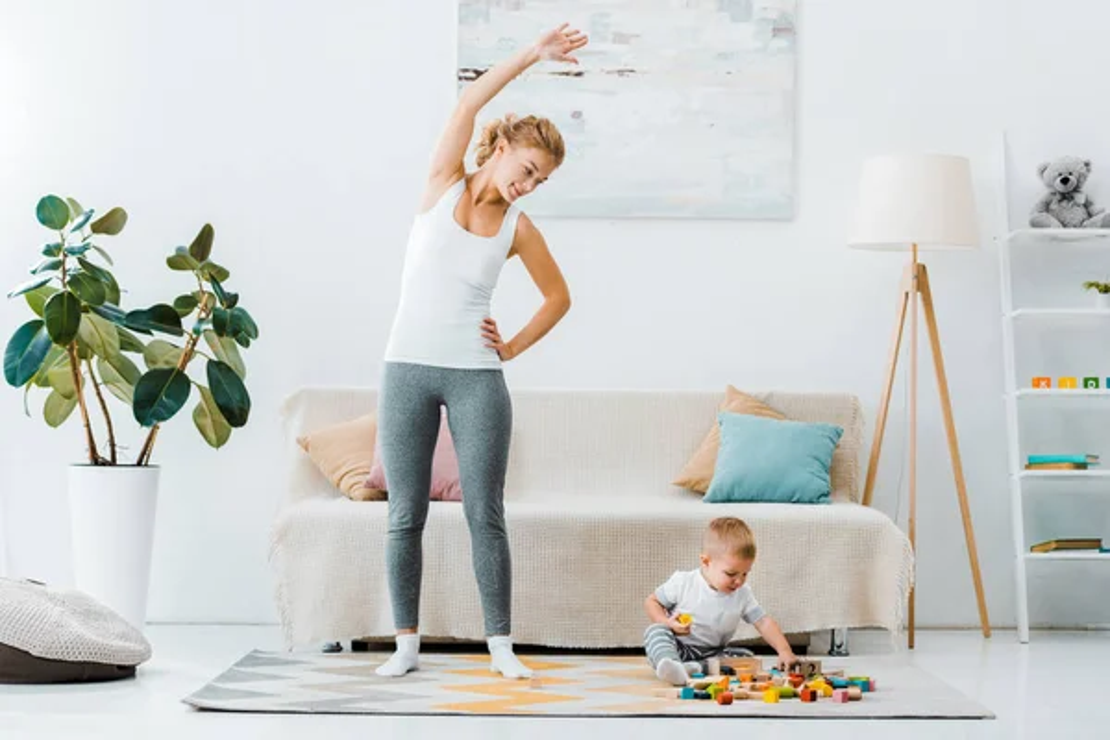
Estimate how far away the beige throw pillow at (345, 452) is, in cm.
491.4
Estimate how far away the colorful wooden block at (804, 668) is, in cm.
393.0
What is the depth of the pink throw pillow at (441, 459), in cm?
481.2
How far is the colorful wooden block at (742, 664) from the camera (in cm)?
398.2
